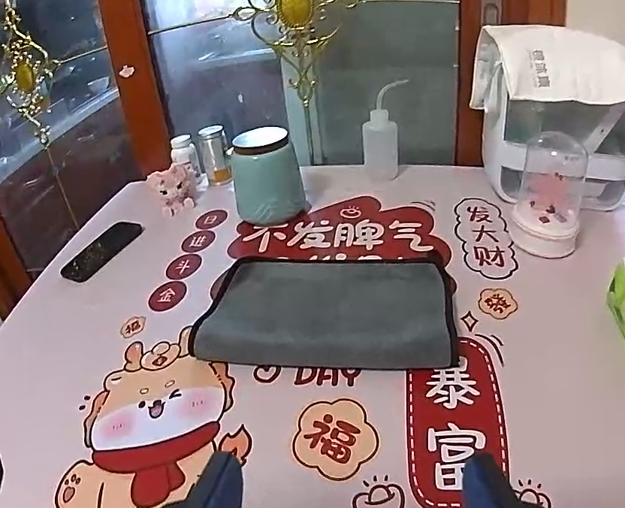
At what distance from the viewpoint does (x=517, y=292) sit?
54.8 centimetres

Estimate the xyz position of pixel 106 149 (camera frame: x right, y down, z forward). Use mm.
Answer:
(-513, -277, 1054)

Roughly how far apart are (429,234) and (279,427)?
0.380 meters

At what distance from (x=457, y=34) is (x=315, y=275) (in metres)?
0.544

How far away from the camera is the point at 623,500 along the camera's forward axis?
0.298 meters

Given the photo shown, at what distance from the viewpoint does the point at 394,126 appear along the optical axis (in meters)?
0.792

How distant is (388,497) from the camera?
34.9cm

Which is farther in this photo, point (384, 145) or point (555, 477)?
point (384, 145)

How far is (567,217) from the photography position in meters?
0.583

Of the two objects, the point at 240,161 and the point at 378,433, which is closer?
the point at 378,433

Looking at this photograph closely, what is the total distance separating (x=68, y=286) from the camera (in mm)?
692

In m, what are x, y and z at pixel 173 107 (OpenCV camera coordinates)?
(-0.301, -0.324, 0.933)

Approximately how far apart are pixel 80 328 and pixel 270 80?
1.913ft

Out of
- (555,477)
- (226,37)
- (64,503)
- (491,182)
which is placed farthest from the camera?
(226,37)

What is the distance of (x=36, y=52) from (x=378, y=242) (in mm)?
948

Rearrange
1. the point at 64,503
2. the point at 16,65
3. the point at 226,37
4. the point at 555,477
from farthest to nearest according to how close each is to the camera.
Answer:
the point at 16,65, the point at 226,37, the point at 64,503, the point at 555,477

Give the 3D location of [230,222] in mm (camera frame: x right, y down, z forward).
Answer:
(-138, -56, 773)

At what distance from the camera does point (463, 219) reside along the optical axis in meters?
0.705

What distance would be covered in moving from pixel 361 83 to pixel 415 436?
0.691 m

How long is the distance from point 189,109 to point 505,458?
2.873ft

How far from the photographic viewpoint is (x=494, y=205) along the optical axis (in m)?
0.735

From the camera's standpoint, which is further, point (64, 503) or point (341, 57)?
point (341, 57)

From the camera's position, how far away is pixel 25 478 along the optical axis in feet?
1.301
